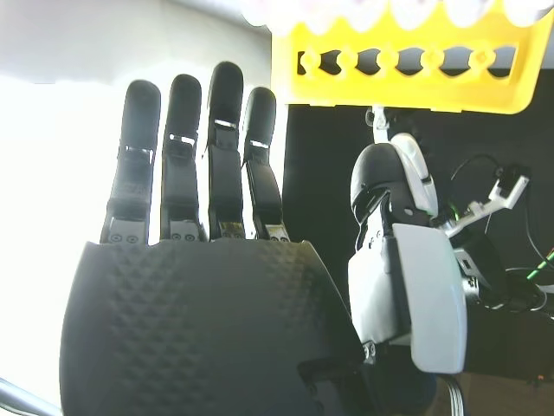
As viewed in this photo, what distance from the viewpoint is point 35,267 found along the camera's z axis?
1.009 ft

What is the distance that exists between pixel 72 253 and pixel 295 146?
463 millimetres

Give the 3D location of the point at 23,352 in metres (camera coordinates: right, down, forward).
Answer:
(-0.305, 0.162, 0.309)

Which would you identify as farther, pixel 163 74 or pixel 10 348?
pixel 163 74

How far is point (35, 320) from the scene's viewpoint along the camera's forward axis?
31.3cm

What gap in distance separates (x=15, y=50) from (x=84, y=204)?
174 mm

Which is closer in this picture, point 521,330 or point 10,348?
point 10,348

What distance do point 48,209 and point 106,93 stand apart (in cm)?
15.9

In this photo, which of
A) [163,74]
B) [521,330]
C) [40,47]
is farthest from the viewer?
[521,330]

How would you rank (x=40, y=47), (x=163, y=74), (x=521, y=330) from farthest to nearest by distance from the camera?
(x=521, y=330) > (x=163, y=74) > (x=40, y=47)

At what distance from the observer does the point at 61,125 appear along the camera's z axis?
0.31m

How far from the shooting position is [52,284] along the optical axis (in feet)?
1.05

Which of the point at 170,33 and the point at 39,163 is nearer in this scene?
the point at 39,163

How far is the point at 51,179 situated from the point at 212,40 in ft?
1.02

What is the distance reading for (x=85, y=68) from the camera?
0.32 m

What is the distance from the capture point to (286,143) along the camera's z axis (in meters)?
0.60

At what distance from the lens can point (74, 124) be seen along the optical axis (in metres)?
0.32

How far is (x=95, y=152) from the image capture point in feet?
1.10

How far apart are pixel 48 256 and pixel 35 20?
26.2cm

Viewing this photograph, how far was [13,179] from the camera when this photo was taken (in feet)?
0.94

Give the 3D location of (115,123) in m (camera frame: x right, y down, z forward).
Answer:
(-0.214, -0.120, 0.349)

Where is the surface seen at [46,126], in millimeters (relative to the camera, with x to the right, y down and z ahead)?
(-265, -102, 298)

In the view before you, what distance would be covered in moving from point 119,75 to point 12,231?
22.4 cm
